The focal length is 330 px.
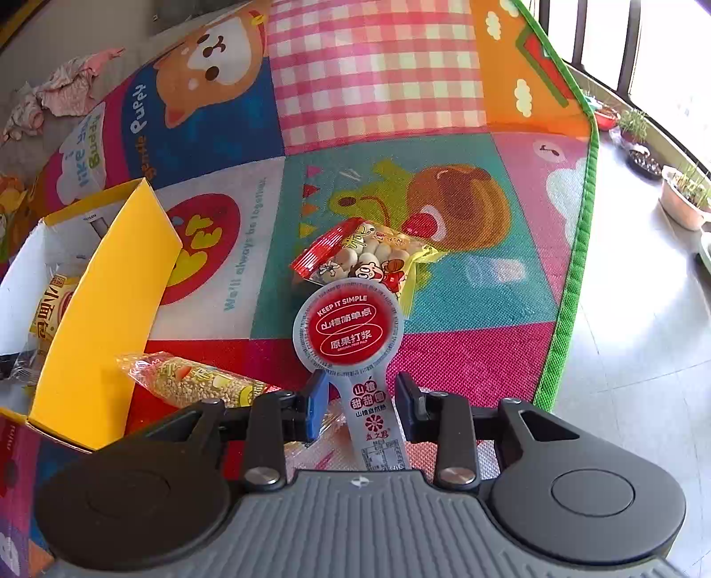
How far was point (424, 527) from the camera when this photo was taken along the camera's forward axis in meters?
0.044

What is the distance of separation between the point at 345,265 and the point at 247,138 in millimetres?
195

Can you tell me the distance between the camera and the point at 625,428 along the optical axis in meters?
0.588

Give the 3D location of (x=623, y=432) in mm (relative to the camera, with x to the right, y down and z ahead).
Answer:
(653, 330, 584)

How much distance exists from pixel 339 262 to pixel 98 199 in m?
0.220

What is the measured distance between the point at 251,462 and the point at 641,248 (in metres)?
1.393

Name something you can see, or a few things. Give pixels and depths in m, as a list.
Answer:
- colourful cartoon play mat (378,89): 0.264 m
- red candy bag (365,258): 0.204 m
- red round-topped hawthorn snack pack (351,329): 0.173 m
- box (111,311): 0.168 m
- long grain bar (191,383): 0.159 m

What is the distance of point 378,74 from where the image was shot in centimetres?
25.6

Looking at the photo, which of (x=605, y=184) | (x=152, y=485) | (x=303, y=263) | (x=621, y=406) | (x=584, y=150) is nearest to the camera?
(x=152, y=485)

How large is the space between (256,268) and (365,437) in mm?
147

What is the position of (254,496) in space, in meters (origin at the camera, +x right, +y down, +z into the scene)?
(-0.019, 0.036, 0.050)

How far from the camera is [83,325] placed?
14.1cm

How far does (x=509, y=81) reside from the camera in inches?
9.81

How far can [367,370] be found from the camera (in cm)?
16.2

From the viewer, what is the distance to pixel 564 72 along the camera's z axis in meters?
0.233

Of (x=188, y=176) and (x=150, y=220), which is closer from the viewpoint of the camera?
(x=150, y=220)

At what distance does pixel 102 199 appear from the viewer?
208 millimetres

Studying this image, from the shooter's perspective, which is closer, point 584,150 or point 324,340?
point 324,340
